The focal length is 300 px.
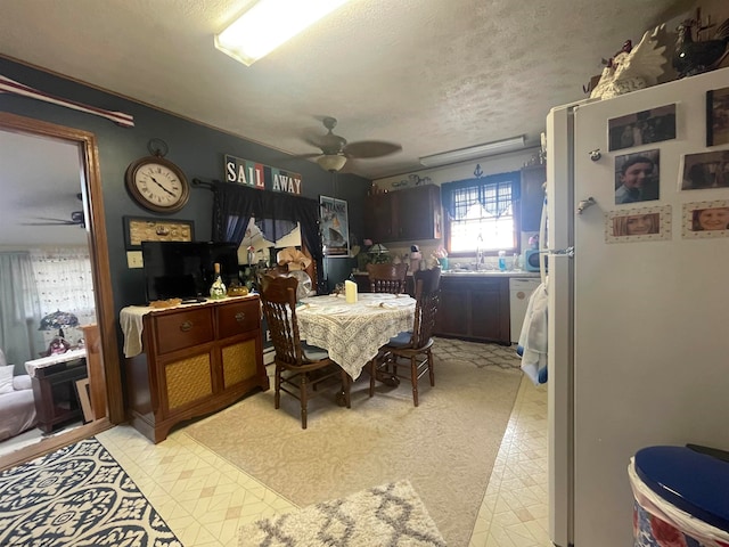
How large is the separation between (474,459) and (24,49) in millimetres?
3534

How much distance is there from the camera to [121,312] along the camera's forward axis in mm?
2201

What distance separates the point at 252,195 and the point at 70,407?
3.02 m

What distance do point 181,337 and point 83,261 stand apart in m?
5.22

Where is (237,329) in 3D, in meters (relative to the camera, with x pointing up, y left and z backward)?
(-0.47, 1.06, -2.50)

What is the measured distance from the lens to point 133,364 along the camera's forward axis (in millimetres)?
2158

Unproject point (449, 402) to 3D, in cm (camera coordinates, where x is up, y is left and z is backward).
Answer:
(-104, -68, -240)

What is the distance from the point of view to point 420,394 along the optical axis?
2562 mm

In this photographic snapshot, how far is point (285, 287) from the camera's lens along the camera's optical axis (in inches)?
80.7

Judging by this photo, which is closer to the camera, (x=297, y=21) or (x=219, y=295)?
(x=297, y=21)

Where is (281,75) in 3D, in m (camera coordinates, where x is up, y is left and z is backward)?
(1.38, 0.58, -2.08)

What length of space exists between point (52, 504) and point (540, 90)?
4140 mm

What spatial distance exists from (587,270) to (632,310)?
0.18 m

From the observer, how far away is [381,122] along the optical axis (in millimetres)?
2908

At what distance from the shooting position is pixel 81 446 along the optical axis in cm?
204

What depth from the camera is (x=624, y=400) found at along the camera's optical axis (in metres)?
1.01

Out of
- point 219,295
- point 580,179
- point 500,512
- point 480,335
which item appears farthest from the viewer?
point 480,335

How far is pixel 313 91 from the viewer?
2.30 metres

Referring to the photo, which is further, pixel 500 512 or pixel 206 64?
pixel 206 64

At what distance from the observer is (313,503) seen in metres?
1.47

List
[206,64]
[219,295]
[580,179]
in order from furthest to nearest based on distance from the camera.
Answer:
[219,295]
[206,64]
[580,179]

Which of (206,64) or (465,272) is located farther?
(465,272)

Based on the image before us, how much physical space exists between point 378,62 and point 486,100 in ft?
3.72
